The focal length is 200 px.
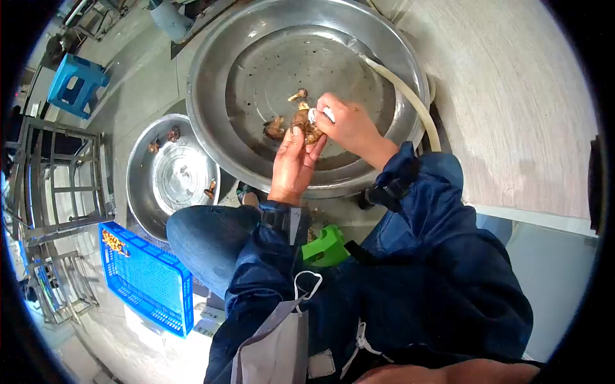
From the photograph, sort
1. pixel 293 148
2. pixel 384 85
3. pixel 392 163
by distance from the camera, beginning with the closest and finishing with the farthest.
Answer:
pixel 392 163
pixel 293 148
pixel 384 85

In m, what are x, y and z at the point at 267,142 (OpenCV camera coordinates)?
(-0.113, -0.141, 0.634)

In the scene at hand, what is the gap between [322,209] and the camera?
32.52 inches

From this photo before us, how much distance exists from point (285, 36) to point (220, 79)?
1.030 feet

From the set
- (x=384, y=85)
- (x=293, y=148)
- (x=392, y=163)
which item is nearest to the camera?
(x=392, y=163)

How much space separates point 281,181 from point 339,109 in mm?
163

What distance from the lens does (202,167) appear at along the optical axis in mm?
793

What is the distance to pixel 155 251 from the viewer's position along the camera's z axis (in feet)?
2.019

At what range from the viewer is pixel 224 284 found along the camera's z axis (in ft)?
1.080

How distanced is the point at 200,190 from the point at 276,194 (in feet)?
1.911

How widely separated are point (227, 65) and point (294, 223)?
58.8 centimetres

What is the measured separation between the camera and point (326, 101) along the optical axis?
0.312 meters

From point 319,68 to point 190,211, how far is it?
0.622m

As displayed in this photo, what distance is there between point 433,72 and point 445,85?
0.082 metres

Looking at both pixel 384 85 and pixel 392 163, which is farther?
pixel 384 85

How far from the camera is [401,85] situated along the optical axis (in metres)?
0.518

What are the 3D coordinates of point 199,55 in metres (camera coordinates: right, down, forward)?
(-0.320, -0.405, 0.456)

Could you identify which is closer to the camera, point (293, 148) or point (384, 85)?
point (293, 148)

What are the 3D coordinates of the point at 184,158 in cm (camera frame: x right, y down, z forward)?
(-54.2, -12.1, 78.8)

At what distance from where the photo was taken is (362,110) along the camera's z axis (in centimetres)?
29.4

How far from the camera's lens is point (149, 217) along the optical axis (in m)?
0.720

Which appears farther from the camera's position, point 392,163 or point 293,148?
point 293,148

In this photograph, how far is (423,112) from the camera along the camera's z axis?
1.532ft
